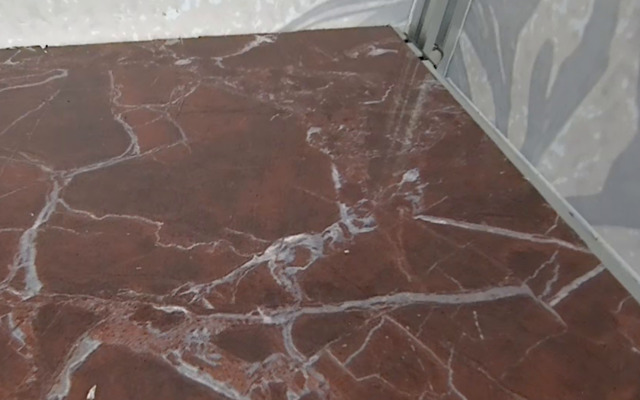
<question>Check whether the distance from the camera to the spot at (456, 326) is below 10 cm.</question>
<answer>No.</answer>
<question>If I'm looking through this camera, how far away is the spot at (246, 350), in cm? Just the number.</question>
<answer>20.8</answer>
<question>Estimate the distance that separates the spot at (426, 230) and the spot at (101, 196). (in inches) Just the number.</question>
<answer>6.7</answer>
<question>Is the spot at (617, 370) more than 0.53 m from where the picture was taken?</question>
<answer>No.</answer>
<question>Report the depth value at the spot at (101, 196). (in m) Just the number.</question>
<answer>0.257</answer>
